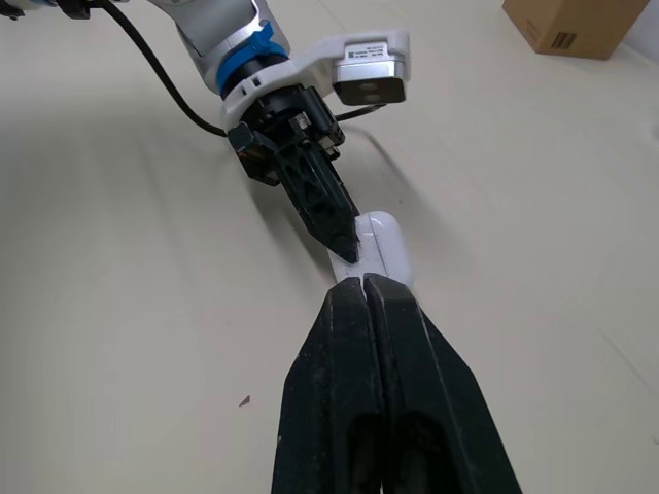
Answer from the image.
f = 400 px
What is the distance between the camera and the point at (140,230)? 26.2 centimetres
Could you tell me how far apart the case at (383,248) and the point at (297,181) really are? 6.1 centimetres
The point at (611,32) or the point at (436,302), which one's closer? the point at (436,302)
